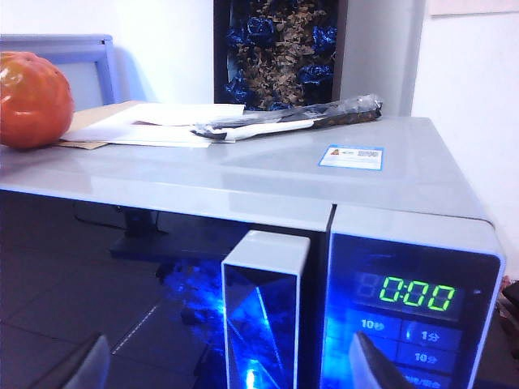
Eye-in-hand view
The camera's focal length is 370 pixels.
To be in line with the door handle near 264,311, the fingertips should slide 0.8 centimeters right.
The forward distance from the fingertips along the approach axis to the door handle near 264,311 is 5.4 centimeters.
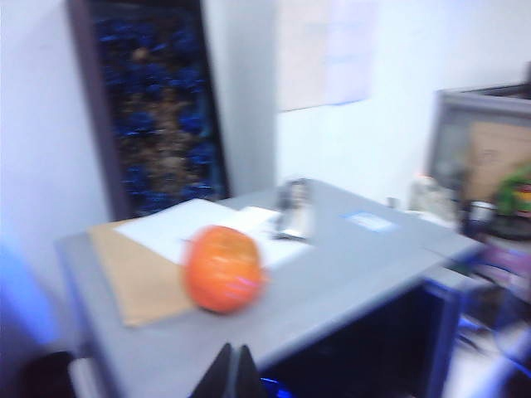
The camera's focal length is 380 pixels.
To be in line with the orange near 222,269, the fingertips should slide 3.4 centimeters left.
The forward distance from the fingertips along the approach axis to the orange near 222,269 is 18.1 centimeters.
